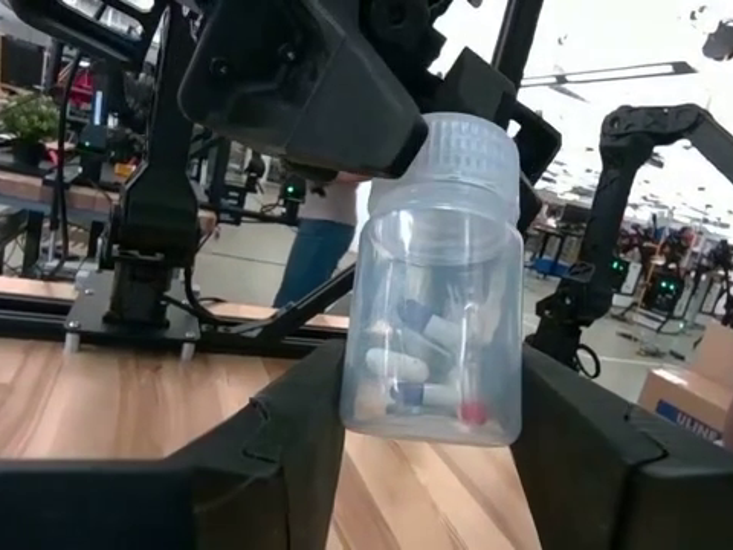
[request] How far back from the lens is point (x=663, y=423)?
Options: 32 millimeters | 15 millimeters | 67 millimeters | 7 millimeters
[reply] 67 millimeters
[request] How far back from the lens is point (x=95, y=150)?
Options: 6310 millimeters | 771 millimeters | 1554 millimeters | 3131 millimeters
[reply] 1554 millimeters
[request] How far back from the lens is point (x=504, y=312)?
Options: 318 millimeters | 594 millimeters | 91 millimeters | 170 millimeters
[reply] 91 millimeters
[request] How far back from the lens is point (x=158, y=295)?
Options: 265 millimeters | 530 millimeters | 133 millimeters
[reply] 530 millimeters
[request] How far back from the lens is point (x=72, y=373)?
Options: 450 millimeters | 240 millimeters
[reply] 450 millimeters
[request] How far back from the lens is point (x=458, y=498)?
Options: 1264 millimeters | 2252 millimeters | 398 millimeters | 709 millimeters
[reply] 398 millimeters
